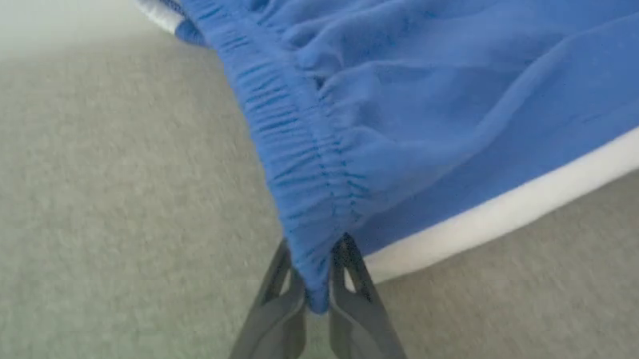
**what depth is point x=453, y=322 at
(in cm)**
11.6 centimetres

**From this vantage point, how far off is point x=97, y=1 (cm)?**
27.8 centimetres

**what is the distance from camera to point x=199, y=11 minus the distance to point x=251, y=333
(in cm)**
6.6 centimetres

**What distance separates point x=17, y=21 from the camera (cm)?**
26.8 centimetres

**Can you tell how far point x=85, y=80 is from the camera (cm)?**
18.8 centimetres

**Roughly how far is point x=97, y=1 from point x=233, y=114 in the actual scene (cm)?**
18.0 centimetres

**i need the depth for point x=233, y=114
(in cm)**
17.4 centimetres

**I need the actual distance from point x=85, y=80 to point x=17, y=21, not the on-screen one. (in cm)**
13.5 centimetres

